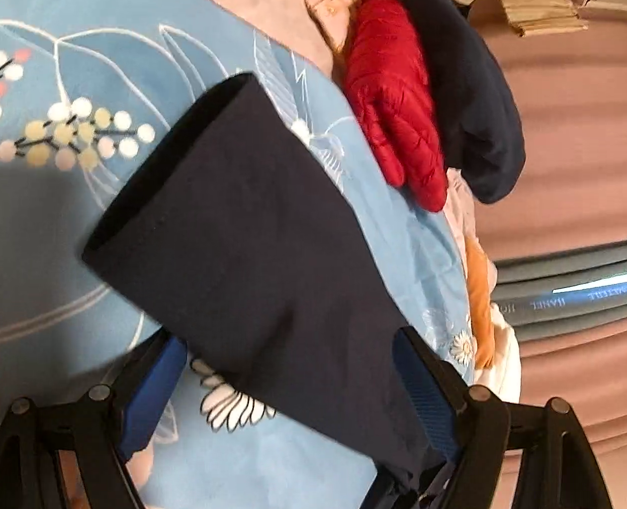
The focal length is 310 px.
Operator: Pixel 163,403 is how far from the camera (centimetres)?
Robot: 8.7
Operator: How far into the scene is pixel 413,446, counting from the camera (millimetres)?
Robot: 284
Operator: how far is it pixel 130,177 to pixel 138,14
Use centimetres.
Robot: 8.4
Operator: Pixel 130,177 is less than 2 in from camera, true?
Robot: no
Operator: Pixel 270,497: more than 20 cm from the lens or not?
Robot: no
